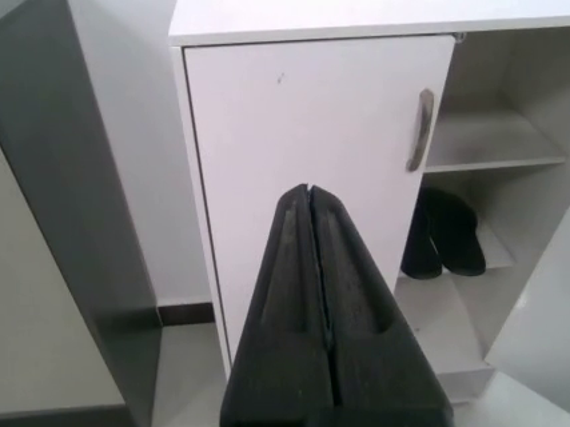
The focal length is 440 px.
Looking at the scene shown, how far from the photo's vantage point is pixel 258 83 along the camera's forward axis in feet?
1.36

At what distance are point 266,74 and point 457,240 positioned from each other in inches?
19.62

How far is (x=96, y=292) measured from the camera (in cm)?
65.0

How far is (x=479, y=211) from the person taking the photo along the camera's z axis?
0.84 metres

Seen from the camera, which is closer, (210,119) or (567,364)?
(210,119)

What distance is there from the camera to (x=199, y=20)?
407 mm

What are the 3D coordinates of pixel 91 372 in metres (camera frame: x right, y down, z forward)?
(-0.313, 0.258, 0.689)

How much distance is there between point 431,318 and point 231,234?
0.56 m

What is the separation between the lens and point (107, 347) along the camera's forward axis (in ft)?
2.20

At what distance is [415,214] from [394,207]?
0.907ft

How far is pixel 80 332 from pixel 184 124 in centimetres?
37.9

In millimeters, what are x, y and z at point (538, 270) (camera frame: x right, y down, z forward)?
(389, 87, 675)

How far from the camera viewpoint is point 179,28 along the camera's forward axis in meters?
0.39

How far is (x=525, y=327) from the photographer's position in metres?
0.74

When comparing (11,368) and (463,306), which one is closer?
(11,368)

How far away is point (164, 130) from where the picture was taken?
2.425 ft

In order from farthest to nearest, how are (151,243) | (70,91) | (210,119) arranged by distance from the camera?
(151,243), (70,91), (210,119)
